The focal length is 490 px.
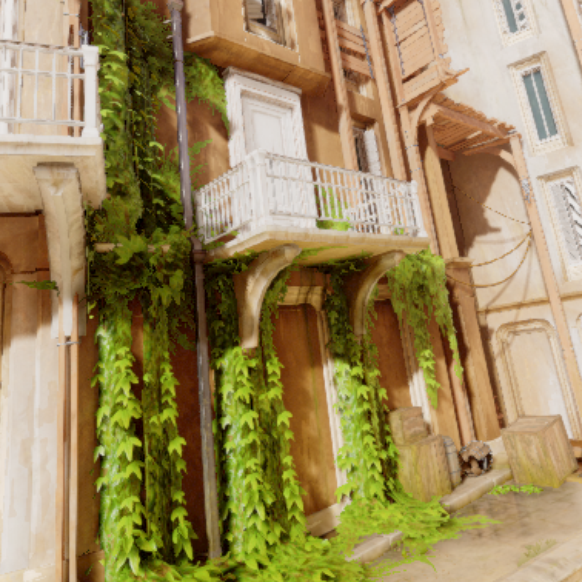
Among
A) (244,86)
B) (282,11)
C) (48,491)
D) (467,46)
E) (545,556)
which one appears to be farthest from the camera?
(467,46)

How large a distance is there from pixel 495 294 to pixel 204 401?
1054 cm

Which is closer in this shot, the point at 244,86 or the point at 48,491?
the point at 48,491

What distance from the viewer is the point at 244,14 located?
29.4 feet

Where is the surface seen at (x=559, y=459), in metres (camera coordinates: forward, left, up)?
(9.15, -4.97, -3.05)

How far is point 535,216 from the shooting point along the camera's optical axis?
1340 centimetres

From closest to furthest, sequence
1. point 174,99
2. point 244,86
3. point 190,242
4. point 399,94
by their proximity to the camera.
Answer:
point 190,242
point 174,99
point 244,86
point 399,94

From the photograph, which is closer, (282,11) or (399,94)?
(282,11)

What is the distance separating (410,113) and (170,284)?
8062 mm

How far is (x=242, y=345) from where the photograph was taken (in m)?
7.72

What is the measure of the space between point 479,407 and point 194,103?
888cm

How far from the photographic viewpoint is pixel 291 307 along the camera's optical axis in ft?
29.5

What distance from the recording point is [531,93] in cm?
1428

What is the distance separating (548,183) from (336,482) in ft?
35.1

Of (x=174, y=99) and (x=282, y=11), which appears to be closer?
(x=174, y=99)

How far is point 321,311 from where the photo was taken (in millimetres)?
9193

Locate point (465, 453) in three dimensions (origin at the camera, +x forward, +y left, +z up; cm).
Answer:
(1014, -353, -317)

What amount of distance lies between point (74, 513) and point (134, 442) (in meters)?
0.85

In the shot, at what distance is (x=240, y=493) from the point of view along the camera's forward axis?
745cm

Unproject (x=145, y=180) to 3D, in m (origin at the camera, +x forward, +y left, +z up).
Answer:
(7.58, 2.17, 1.71)

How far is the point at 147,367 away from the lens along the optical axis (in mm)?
6801

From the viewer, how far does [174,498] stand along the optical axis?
6.88 meters

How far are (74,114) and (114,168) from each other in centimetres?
86
